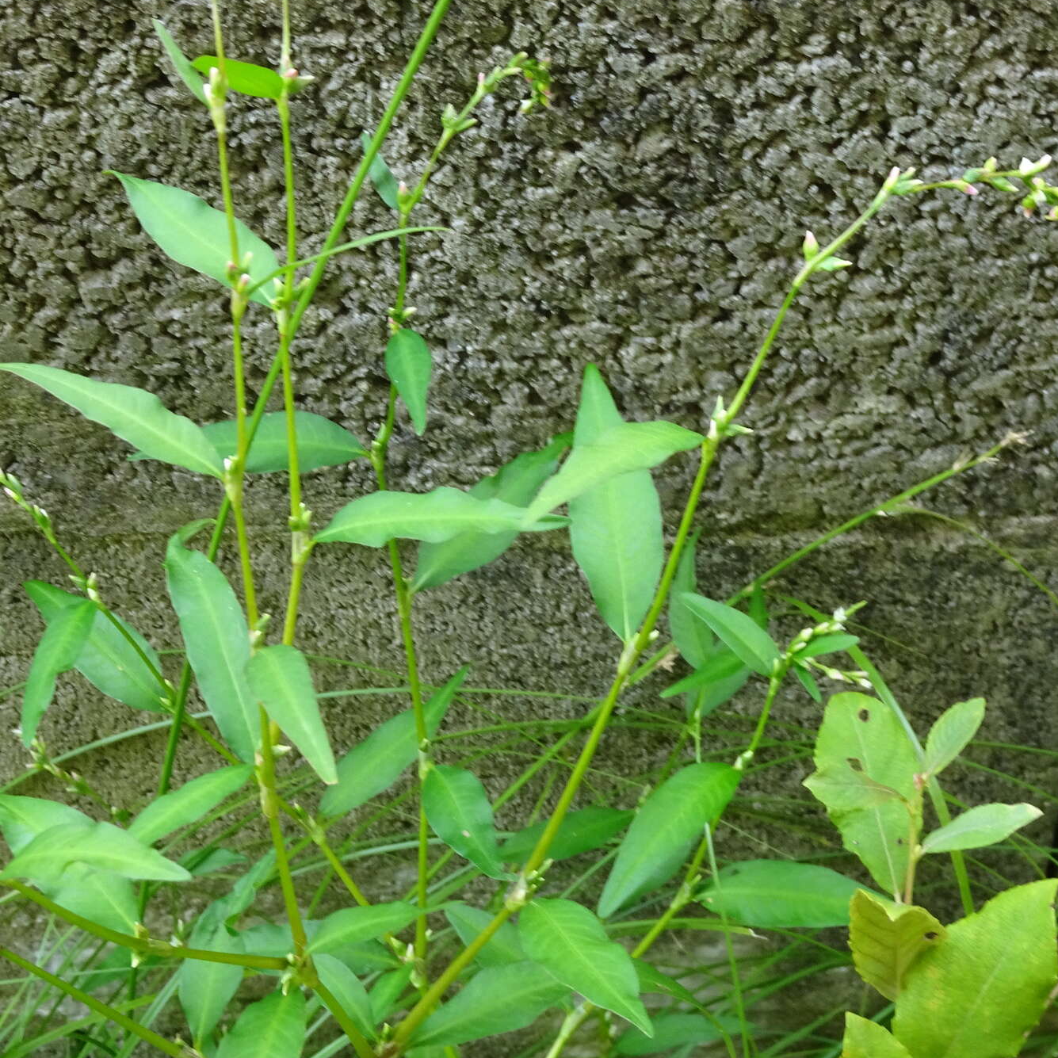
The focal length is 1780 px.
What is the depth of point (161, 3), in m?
0.456
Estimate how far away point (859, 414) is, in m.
0.529
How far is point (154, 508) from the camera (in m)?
0.562
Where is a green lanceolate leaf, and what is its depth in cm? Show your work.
Position in the image: (614, 524)
Edges: (591, 368), (630, 634)
Size in the image = sqrt((630 - 591)^2 + (634 - 368)^2) = 269 px
Real size: about 6.6 cm
Depth = focal length * real size / size in the image = 1780 * 6.6 / 269 = 43.7 cm
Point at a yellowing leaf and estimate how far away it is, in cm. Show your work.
Position in the image: (888, 939)
Edges: (884, 899), (893, 998)
Size in the image = sqrt((893 - 884)^2 + (998 - 899)^2) = 99 px
Real size: about 2.3 cm
Depth = focal length * real size / size in the image = 1780 * 2.3 / 99 = 41.4 cm
